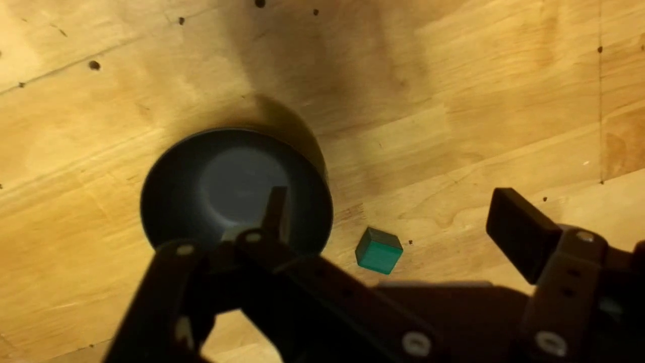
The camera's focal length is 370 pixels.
What does the green block measure across, in m?

Looks like 0.046 metres.

What's the camera's distance to the green block, in m?

Looks like 0.399 metres.

